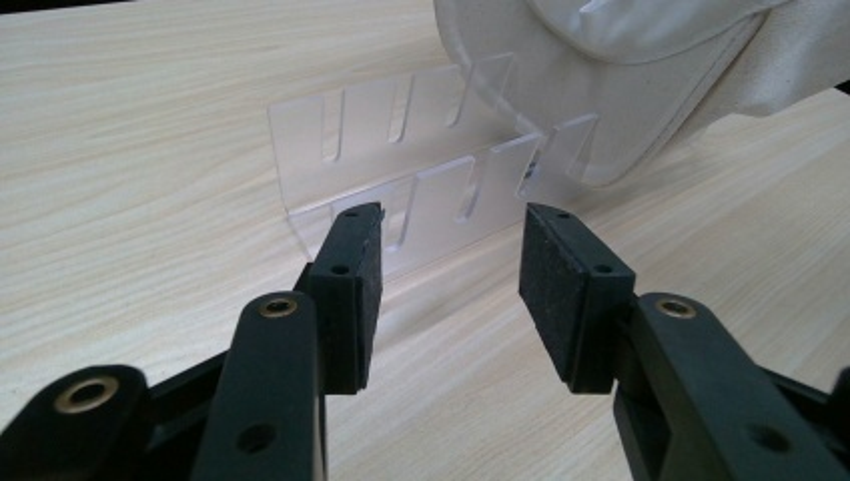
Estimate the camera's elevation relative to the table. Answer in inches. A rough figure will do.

The camera is at 7 inches.

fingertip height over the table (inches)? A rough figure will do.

I'd estimate 4 inches.

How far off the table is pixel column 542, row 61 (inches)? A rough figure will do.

It's 3 inches up.

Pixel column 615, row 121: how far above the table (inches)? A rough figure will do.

Its height is 3 inches.

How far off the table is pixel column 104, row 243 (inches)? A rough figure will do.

Its height is 0 inches.

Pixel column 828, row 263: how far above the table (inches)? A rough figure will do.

It's 0 inches up.

